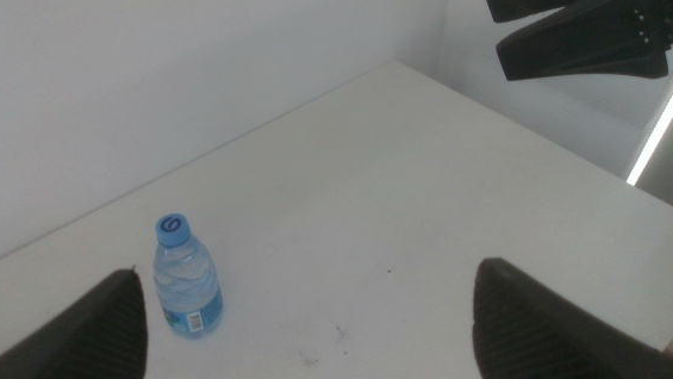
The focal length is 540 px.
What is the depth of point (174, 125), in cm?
77.8
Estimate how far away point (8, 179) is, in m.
0.651
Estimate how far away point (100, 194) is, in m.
0.753
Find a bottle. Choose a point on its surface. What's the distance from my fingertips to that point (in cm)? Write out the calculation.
Where the fingertips would meet: at (310, 305), depth ~ 11.9 cm
Bottle: at (188, 291), depth ~ 54.0 cm
Forward = object depth - fingertip depth = 54.0 - 11.9 = 42.1 cm
Right of the fingertips ~ -10.7 cm
Down from the fingertips ~ 9.5 cm
Total distance = sqrt(forward**2 + right**2 + down**2) = sqrt(42.1**2 + (-10.7)**2 + 9.5**2) = 44.5 cm
